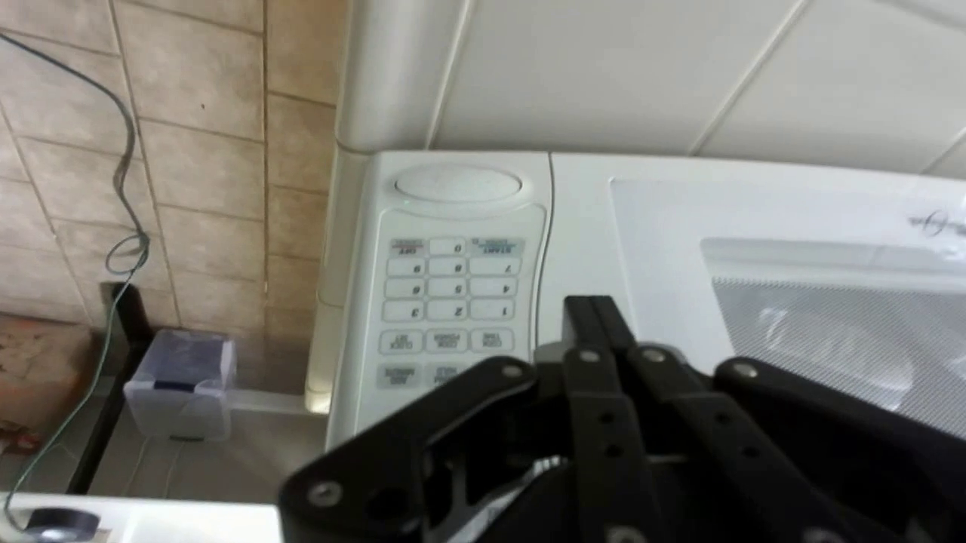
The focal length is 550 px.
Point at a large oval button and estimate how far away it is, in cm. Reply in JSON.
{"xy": [459, 183], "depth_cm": 28.2}
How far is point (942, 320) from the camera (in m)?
0.29
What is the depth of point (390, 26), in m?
0.26
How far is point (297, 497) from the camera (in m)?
0.08
